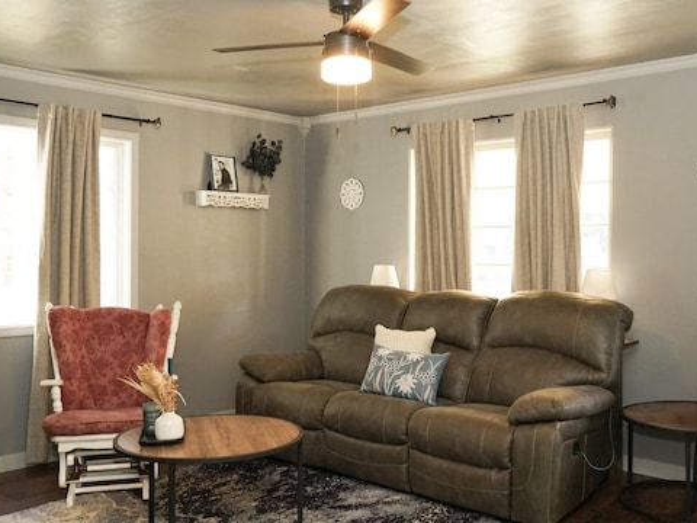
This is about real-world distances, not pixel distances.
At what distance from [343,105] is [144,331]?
7.83 ft

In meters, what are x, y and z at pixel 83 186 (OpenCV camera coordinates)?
(-1.71, -0.48, 4.99)

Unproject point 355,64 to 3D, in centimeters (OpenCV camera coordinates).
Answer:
(3, -79, 306)

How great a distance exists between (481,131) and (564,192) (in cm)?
84

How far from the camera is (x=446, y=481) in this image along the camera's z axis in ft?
12.9

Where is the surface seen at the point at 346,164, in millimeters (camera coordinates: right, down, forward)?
(-17, -794, 6271)

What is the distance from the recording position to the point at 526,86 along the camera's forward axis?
201 inches

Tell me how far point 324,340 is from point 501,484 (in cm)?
199

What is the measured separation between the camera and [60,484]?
4.19m

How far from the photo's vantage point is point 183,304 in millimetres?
5749

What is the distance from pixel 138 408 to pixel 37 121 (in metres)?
1.93

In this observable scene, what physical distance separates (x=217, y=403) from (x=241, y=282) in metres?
0.96

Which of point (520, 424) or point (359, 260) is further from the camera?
point (359, 260)

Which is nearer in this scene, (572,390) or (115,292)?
(572,390)

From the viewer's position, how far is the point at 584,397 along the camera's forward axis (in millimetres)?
3784

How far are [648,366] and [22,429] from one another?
3907 millimetres

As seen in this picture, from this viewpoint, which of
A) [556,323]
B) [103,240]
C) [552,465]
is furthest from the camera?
[103,240]

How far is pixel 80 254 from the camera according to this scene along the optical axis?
5.01 m

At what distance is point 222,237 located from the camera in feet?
19.6

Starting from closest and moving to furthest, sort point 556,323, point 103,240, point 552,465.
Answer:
point 552,465 < point 556,323 < point 103,240

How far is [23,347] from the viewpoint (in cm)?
488

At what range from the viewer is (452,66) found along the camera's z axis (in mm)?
4666
